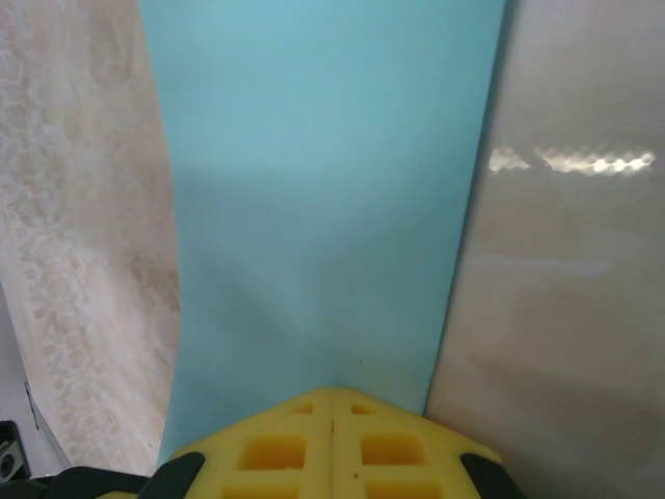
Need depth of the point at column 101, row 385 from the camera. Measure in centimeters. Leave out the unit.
24.5

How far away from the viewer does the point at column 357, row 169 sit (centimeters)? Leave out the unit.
7.5

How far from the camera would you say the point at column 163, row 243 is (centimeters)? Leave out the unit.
13.8

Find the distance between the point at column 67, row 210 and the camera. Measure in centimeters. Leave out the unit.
21.2

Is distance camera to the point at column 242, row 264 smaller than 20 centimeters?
Yes.

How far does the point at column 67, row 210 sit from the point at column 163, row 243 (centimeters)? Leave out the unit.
11.2

